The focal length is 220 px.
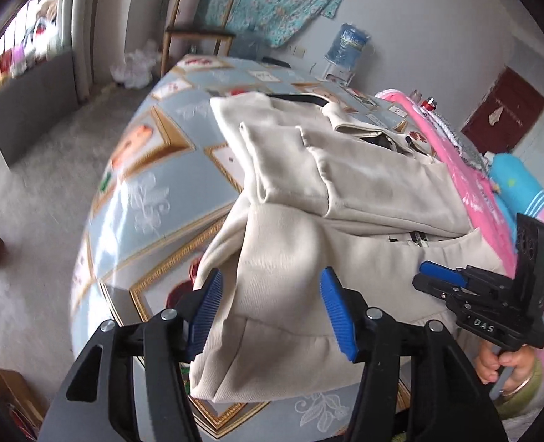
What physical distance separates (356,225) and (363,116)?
36.9 centimetres

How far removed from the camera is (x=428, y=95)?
1.71m

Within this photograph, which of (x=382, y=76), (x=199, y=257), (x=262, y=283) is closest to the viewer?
(x=262, y=283)

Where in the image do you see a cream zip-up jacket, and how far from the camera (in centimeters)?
(343, 191), 21.0 centimeters

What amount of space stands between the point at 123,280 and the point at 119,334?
0.249 ft

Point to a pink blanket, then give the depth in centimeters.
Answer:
(450, 163), 47.3 centimeters

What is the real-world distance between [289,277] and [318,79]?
0.56 metres

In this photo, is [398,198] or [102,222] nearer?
[102,222]

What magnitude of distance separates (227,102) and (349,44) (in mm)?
1731

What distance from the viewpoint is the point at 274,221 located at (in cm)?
15.7

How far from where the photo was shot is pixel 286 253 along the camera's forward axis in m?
0.15

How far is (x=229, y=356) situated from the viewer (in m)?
0.10

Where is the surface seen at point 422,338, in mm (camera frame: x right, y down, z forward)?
(59, 46, 62)

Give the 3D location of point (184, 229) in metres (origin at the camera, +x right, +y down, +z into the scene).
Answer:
(-0.067, 0.007, 0.159)

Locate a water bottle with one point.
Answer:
(347, 45)

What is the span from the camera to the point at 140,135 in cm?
20.9

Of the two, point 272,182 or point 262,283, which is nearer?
point 262,283

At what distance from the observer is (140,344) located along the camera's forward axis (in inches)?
2.47

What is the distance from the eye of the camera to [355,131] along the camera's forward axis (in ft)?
1.00

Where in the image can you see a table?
(147, 191)

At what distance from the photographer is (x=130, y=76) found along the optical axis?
3.095 ft
